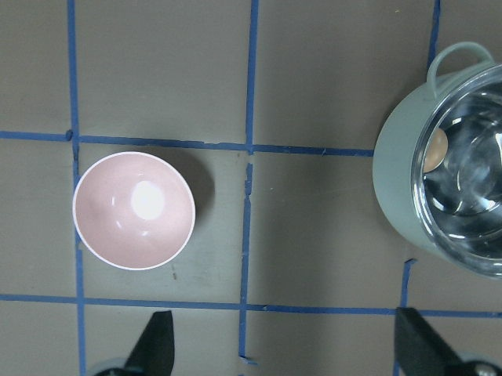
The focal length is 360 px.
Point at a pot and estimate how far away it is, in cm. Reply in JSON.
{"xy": [443, 205], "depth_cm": 48.3}
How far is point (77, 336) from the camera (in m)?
0.543
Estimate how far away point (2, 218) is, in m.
0.514
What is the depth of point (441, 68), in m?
0.497
